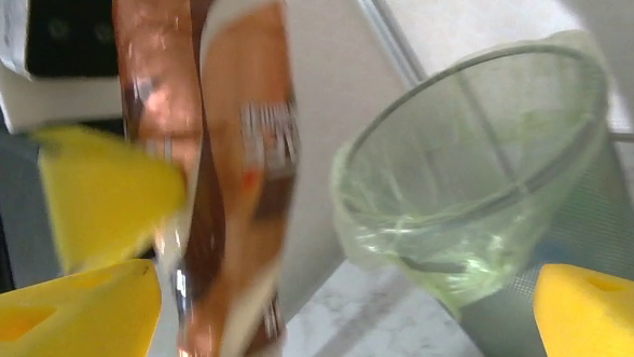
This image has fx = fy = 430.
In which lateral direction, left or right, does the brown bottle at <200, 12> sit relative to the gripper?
Left.
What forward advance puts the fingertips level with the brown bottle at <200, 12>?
About 57mm.
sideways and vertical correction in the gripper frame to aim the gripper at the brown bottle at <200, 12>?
Left by 44mm; up by 49mm.
